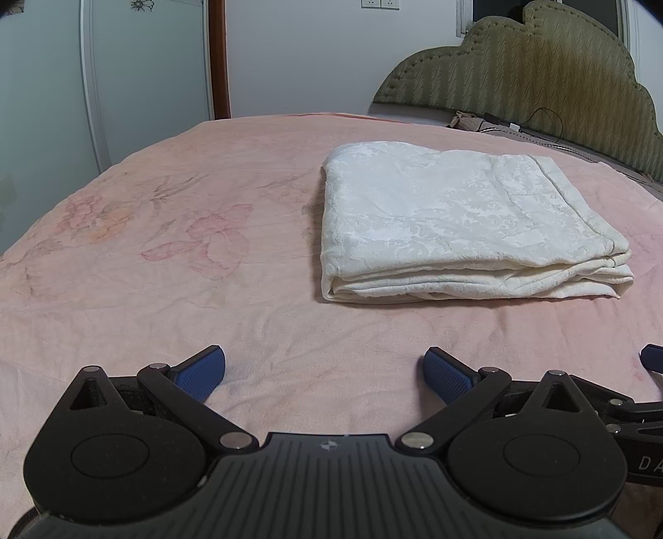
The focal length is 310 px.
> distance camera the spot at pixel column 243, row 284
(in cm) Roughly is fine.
Roughly 17 centimetres.
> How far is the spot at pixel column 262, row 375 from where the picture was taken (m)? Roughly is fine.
Roughly 0.13 metres.
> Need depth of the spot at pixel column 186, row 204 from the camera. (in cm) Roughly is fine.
Roughly 26 centimetres.
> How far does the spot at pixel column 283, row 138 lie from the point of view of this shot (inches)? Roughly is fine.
Roughly 17 inches.
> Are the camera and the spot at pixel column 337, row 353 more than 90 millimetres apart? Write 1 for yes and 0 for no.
1
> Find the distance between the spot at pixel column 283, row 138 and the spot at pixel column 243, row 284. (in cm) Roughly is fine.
Roughly 33 centimetres.
